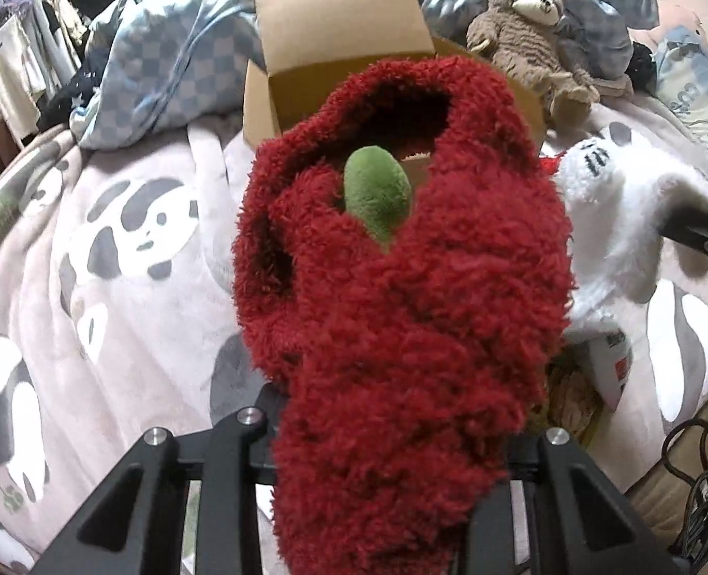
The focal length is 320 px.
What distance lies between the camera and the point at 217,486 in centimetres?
5.5

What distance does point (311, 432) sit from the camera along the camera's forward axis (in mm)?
68

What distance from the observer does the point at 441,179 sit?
2.83 inches

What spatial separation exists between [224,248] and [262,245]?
0.632ft

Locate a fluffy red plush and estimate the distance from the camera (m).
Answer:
(403,312), 0.068 m

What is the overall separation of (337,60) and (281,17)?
100 millimetres

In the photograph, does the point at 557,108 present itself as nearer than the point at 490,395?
No

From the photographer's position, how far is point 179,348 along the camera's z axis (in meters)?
0.244

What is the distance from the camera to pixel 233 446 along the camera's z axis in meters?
0.069

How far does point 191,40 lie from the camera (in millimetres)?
275

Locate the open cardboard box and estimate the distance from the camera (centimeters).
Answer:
(336,27), 30.9 centimeters

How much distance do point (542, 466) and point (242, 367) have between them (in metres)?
0.226

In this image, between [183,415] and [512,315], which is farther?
[183,415]

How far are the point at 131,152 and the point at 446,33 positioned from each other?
1.819 feet

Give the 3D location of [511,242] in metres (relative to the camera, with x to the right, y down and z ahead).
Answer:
(0.035, -0.010, 0.065)

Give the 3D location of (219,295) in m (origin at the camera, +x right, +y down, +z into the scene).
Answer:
(-0.119, 0.008, 0.267)

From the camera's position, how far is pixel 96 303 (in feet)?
0.857

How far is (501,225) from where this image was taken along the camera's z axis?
0.066m

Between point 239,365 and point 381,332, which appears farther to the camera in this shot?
point 239,365
